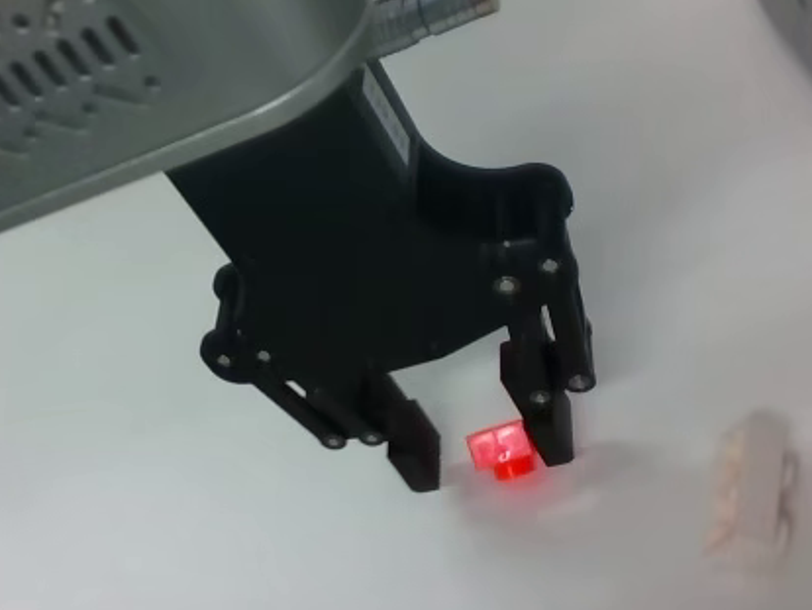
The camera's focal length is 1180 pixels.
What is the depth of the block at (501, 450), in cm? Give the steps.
Physical size: about 1.5 cm
Edge pixels: (495, 425), (510, 480)
Size in pixels = sqrt((510 - 495)^2 + (480 - 425)^2) = 57 px
Distance from the camera = focal length * physical size / size in pixels = 1180 * 1.5 / 57 = 31.1 cm
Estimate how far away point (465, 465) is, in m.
0.322
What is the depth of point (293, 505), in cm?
34.3
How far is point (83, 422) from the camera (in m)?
0.404
